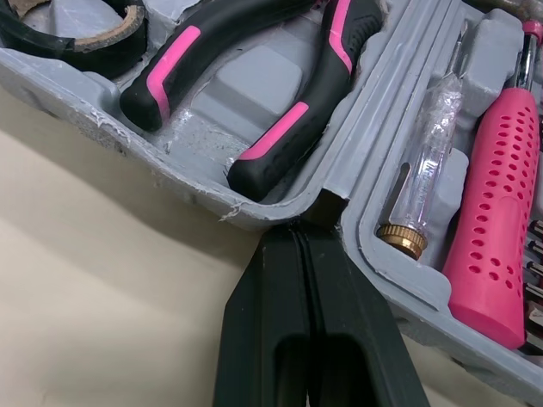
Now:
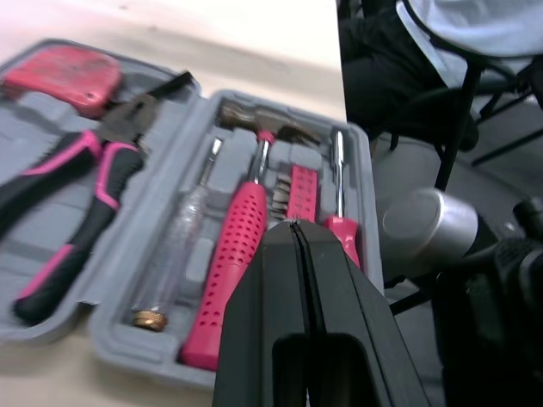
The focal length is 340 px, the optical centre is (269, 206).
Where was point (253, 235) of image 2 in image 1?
[533, 164]
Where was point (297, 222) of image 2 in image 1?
on the gripper
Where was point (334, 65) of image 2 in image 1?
out of view
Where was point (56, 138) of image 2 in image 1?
out of view
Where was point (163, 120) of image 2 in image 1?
out of view
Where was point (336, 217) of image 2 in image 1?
out of view
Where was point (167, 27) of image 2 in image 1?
out of view
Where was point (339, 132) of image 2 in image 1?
out of view
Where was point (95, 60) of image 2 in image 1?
out of view
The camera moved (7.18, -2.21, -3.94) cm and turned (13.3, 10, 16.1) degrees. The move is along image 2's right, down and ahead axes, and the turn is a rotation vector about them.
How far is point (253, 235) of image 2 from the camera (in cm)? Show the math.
In image 1: (533, 164)
Lens distortion: small
With the camera's turn undone = (533, 164) rotated by (-13.3, -10, -16.1) degrees = (436, 187)
Parallax in x = 436 - 253 = 183 px
Pixels from centre = 436 - 269 = 167 px
Depth = (focal length · move right - pixels from centre · move ahead) / parallax = (340 · 7.18 - 167 · (-3.94)) / 183 = (2441.2 - (-657.98)) / 183 = 3099.18 / 183 = 16.9 cm
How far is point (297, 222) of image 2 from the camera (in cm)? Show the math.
In image 1: it moves with the camera, so can't triangulate
Depth by eye ≈ 9.3 cm
